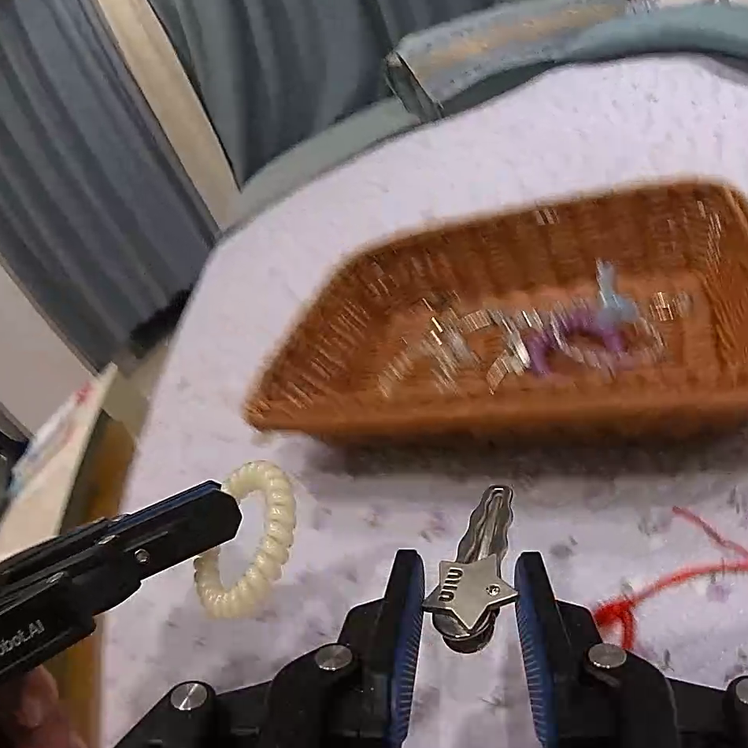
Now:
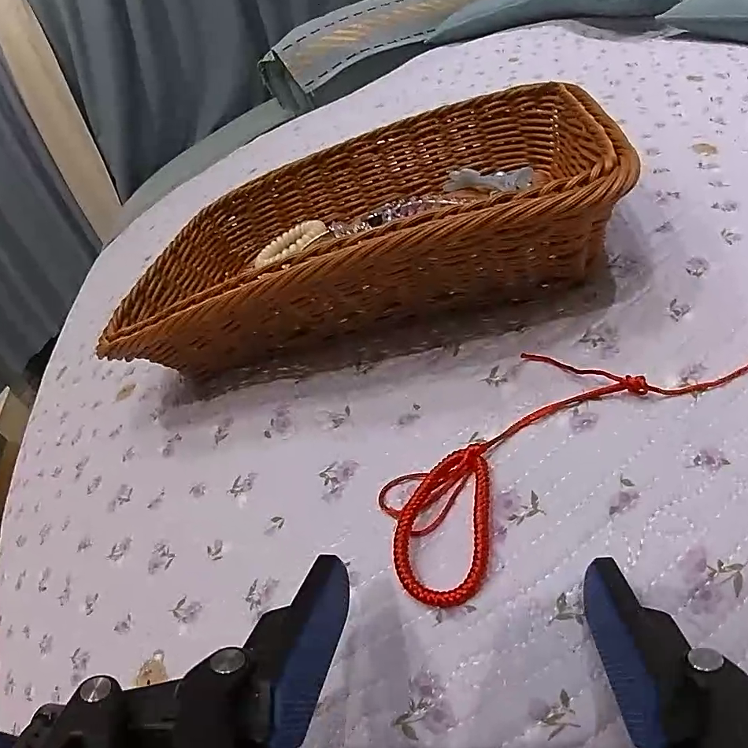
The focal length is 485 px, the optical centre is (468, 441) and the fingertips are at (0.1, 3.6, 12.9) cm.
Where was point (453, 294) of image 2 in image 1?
[615, 432]
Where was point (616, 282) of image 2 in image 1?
out of view
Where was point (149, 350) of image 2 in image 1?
[298, 427]
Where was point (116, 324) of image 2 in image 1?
[264, 392]
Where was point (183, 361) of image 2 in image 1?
[332, 437]
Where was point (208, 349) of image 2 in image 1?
[360, 435]
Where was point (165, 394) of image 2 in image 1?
[311, 455]
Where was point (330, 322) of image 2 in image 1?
[492, 434]
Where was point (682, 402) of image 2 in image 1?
out of view
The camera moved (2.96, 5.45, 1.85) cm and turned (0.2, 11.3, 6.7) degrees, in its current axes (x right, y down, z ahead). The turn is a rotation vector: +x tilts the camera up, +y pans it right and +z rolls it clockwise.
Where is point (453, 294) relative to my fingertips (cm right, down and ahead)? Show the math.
Match in image 1: (615, 432)
Lens distortion: small
Corrected for the turn = (615, 432) rotated by (-0.2, -11.3, -6.7) degrees = (514, 423)
Shift in y = 423 - 294 = 129 px
Pixels from centre = 423 - 441 = -18 px
Depth = (focal length × move down - pixels from centre × move ahead) / shift = (485 × 5.45 - (-18) × 1.85) / 129 = (2643.25 - (-33.3)) / 129 = 2676.55 / 129 = 20.7 cm
Right of the camera ≈ -0.7 cm
Down from the camera ≈ -6.5 cm
Offset = (right, down, depth) - fingertips = (-0.7, -6.5, 20.7) - (0.1, 3.6, 12.9) = (-0.8, -10.1, 7.8) cm
Is that point where the fingertips would close? no
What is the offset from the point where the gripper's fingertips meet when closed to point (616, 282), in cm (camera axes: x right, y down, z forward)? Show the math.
Match in image 1: out of view, so can't triangulate
Depth by eye ≈ 19.5 cm
Right of the camera ≈ 6.4 cm
Down from the camera ≈ -6.9 cm
Offset = (right, down, depth) - fingertips = (6.4, -6.9, 19.5) - (0.1, 3.6, 12.9) = (6.3, -10.5, 6.6) cm
Is that point where the fingertips would close? no
